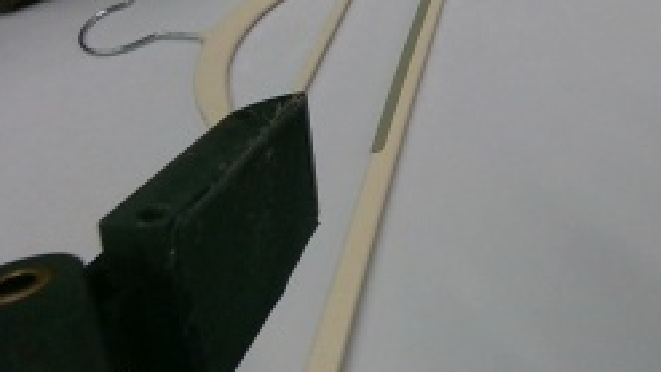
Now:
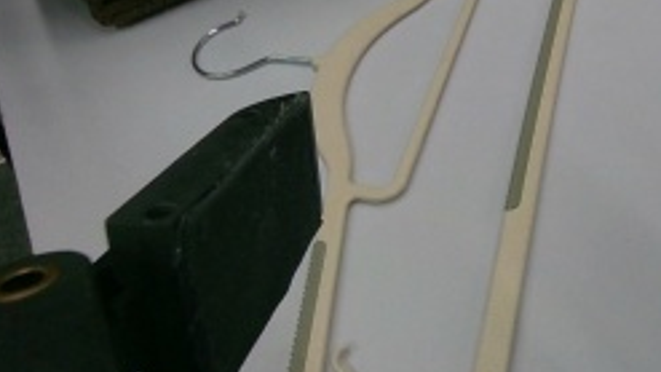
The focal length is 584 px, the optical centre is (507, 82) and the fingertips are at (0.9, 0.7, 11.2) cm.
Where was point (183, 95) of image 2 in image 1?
[69, 73]
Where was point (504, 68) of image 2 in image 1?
[381, 35]
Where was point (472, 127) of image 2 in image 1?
[347, 86]
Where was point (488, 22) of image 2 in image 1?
out of view
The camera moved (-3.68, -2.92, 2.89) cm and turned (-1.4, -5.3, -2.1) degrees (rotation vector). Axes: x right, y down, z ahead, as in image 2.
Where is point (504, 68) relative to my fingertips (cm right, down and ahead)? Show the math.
Same point in image 1: (381, 35)
Lens distortion: small
Without the rotation = (381, 35) rotated by (1.4, 5.3, 2.1) degrees = (438, 18)
Disparity in x = 438 - 504 = -66 px
Pixels from centre = 438 - 507 = -69 px
Depth = (focal length × move right - pixels from centre × move ahead) / disparity = (584 × (-3.68) - (-69) × 2.89) / (-66) = (-2149.12 - (-199.41)) / (-66) = -1949.71 / (-66) = 29.5 cm
Right of the camera = (x - centre x) × depth / focal length = (504 - 507) × 29.5 / 584 = -0.2 cm
Down from the camera = (y - centre y) × depth / focal length = (68 - 82) × 29.5 / 584 = -0.7 cm
Offset = (right, down, depth) - fingertips = (-0.2, -0.7, 29.5) - (0.9, 0.7, 11.2) = (-1.1, -1.4, 18.3) cm
Would closing now pinch that exact spot? no
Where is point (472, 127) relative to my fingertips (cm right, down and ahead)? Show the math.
Same point in image 1: (347, 86)
Lens distortion: small
Without the rotation = (347, 86) rotated by (1.4, 5.3, 2.1) degrees = (404, 67)
Disparity in x = 404 - 472 = -68 px
Pixels from centre = 404 - 507 = -103 px
Depth = (focal length × move right - pixels from centre × move ahead) / disparity = (584 × (-3.68) - (-103) × 2.89) / (-68) = (-2149.12 - (-297.67)) / (-68) = -1851.45 / (-68) = 27.2 cm
Right of the camera = (x - centre x) × depth / focal length = (472 - 507) × 27.2 / 584 = -1.6 cm
Down from the camera = (y - centre y) × depth / focal length = (127 - 82) × 27.2 / 584 = 2.1 cm
Offset = (right, down, depth) - fingertips = (-1.6, 2.1, 27.2) - (0.9, 0.7, 11.2) = (-2.5, 1.4, 16.0) cm
Would closing now pinch that exact spot? no
